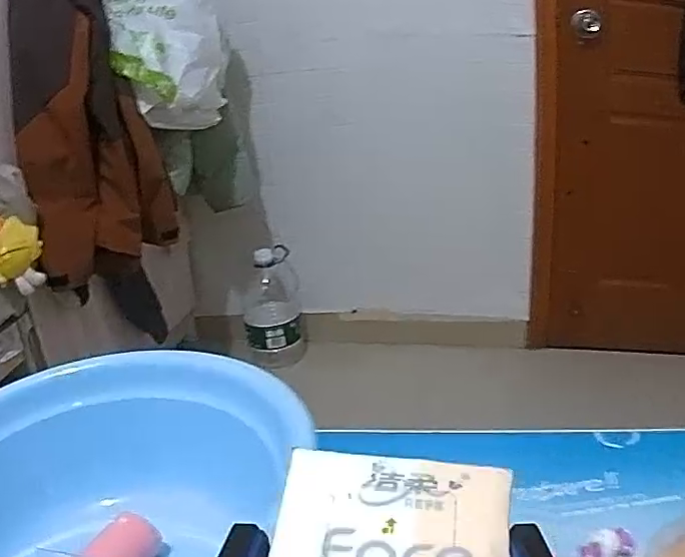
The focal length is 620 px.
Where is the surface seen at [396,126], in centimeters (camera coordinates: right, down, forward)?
(13.5, -39.9, 156.8)

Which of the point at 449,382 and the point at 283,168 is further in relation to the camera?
the point at 283,168

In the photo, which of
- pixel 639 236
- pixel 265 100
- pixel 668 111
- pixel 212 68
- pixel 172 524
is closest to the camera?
pixel 172 524

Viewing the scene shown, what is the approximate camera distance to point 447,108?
4.988 ft

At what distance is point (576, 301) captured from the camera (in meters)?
1.607

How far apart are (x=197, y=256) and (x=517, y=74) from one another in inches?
41.39

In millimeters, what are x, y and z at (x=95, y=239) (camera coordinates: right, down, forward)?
(-476, -86, 1120)

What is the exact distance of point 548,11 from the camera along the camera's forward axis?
1355 millimetres

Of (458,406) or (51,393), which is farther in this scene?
(458,406)

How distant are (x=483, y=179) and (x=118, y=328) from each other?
994mm

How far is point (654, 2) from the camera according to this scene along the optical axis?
4.191 ft

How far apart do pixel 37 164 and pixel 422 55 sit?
3.106ft

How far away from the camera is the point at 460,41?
1.447 meters

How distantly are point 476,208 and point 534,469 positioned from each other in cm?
126.8

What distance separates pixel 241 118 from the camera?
164.5cm

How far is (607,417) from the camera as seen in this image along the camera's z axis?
4.434 feet

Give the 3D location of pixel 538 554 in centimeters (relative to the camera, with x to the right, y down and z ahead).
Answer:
(3.4, 4.8, 9.5)

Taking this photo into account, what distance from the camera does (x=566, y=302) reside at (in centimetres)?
161.6

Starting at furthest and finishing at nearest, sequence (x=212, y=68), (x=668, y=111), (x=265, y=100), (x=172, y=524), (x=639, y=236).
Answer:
(x=265, y=100), (x=639, y=236), (x=668, y=111), (x=212, y=68), (x=172, y=524)

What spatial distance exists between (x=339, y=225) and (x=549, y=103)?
2.150ft

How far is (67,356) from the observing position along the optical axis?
1.239m

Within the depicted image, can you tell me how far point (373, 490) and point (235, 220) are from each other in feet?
5.547
